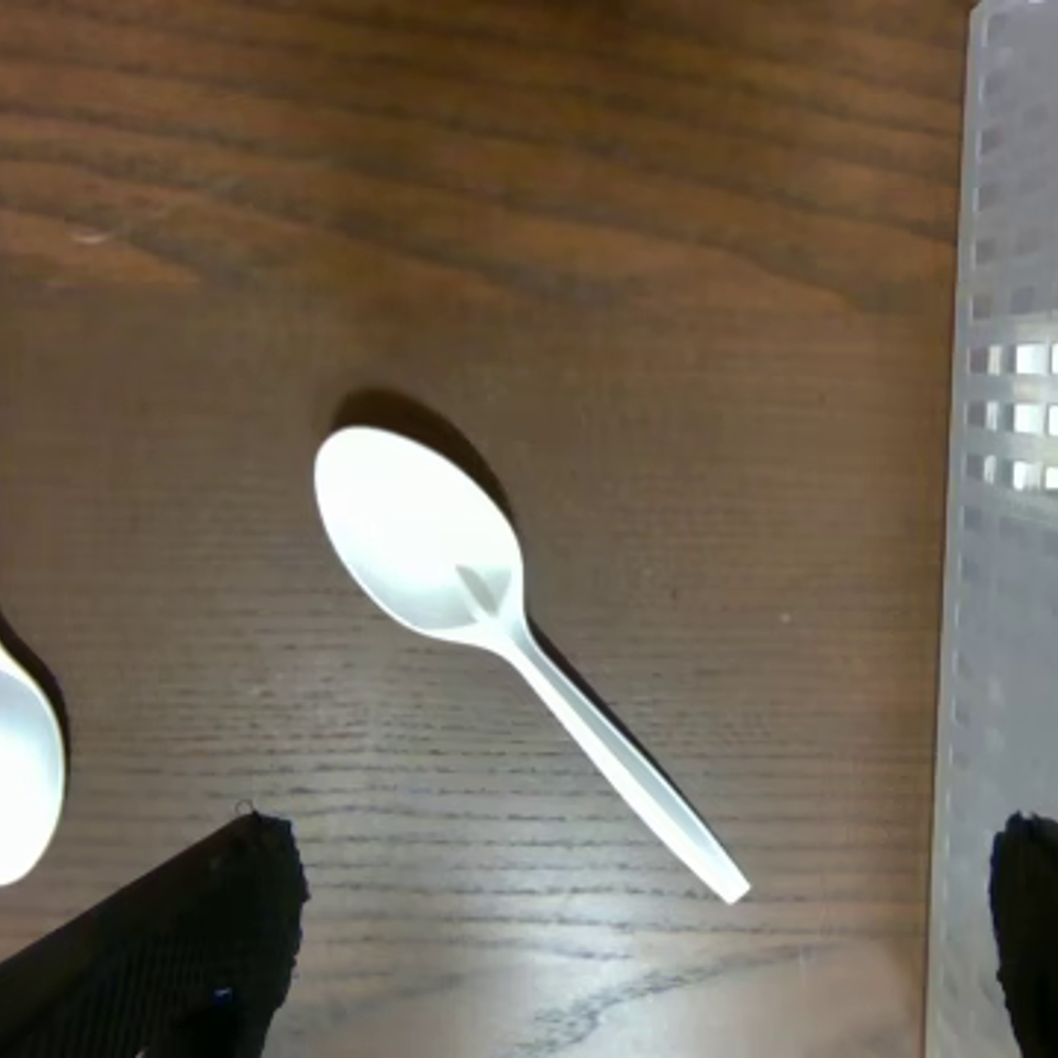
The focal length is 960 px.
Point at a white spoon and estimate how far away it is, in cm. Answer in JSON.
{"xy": [424, 539], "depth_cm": 23.2}
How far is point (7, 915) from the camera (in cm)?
23.7
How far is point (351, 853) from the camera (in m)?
0.250
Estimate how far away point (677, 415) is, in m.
0.247
